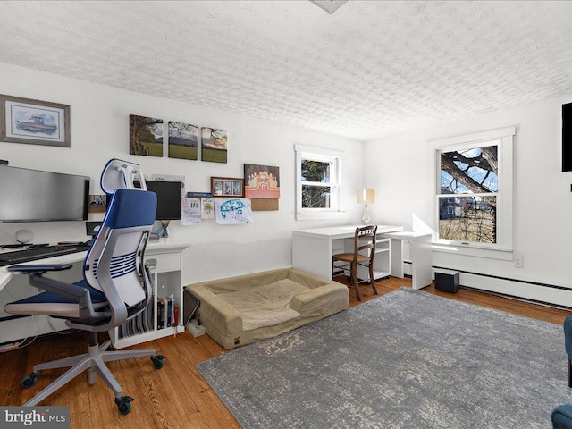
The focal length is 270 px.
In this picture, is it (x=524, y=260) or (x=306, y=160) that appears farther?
(x=306, y=160)

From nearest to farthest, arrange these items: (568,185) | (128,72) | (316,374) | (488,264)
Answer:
1. (316,374)
2. (128,72)
3. (568,185)
4. (488,264)

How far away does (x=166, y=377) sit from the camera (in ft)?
6.12

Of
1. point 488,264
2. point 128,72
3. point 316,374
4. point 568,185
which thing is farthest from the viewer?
point 488,264

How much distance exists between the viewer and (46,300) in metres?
1.55

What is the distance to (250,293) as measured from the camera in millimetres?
3307

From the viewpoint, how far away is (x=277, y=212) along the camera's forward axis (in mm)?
3891

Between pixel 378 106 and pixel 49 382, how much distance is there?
12.8 feet

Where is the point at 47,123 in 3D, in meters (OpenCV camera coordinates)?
(-2.09, -0.80, 2.38)

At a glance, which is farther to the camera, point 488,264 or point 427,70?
point 488,264

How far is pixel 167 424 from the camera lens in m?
1.45

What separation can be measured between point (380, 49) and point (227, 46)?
1.17m

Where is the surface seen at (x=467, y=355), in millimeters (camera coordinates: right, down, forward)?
(1399, 1083, 2090)

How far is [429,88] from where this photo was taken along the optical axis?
2795 mm

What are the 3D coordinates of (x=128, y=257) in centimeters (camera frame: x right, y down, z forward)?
(-100, 28, 173)

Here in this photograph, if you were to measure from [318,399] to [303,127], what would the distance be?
11.4ft

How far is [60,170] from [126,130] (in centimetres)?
69

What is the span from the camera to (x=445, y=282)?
361 centimetres

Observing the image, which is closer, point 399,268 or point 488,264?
point 488,264

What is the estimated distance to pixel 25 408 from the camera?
1429 millimetres

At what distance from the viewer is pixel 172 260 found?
243 centimetres

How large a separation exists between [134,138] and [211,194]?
0.97 meters

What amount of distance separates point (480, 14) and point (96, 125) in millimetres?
3194
